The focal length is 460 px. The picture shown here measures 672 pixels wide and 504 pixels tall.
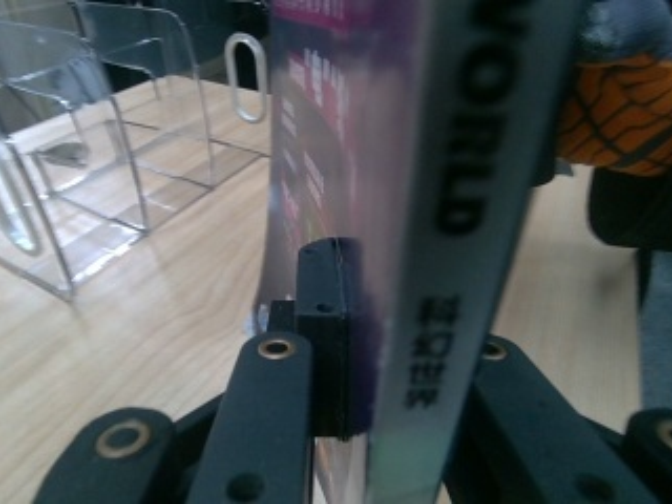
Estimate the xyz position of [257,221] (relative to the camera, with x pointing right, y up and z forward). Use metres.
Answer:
(-0.065, 0.025, 0.373)

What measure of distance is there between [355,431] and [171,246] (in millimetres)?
300

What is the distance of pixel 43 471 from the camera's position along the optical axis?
8.05 inches

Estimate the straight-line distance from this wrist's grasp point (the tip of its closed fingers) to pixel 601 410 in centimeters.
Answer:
21.8

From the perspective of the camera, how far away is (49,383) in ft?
0.790

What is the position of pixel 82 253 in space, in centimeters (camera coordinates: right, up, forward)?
(-18.8, -0.1, 32.7)

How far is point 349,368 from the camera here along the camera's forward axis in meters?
0.076

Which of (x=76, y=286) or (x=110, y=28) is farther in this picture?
(x=110, y=28)

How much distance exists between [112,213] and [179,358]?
17.2 centimetres

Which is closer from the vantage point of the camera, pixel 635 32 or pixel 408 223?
pixel 408 223

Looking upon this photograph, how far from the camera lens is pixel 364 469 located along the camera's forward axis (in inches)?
2.61

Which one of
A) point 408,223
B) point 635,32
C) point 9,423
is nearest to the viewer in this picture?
point 408,223

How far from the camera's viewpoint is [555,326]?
0.306m

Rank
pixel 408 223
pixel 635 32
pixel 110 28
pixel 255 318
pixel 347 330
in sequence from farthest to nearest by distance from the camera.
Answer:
1. pixel 110 28
2. pixel 255 318
3. pixel 635 32
4. pixel 347 330
5. pixel 408 223

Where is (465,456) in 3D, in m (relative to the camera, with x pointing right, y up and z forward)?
(0.020, -0.032, 0.072)

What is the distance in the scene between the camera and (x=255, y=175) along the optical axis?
0.431 m

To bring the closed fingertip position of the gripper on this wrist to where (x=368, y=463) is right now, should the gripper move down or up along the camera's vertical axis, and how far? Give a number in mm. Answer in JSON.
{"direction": "down", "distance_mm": 22}

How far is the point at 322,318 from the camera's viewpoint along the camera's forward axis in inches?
3.00

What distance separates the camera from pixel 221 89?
0.601 meters

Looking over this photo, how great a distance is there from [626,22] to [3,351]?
1.141ft

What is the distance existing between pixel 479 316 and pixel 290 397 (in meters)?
0.027

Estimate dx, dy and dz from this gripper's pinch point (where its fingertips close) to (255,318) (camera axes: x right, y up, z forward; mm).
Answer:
(-54, -35, 174)

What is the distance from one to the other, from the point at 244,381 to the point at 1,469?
0.216 metres

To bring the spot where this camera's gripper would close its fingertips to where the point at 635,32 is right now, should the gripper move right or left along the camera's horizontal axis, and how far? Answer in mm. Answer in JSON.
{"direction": "right", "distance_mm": 114}

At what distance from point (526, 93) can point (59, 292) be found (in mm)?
322

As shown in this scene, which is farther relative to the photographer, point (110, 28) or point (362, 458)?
point (110, 28)

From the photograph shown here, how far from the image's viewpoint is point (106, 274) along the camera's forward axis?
0.311m
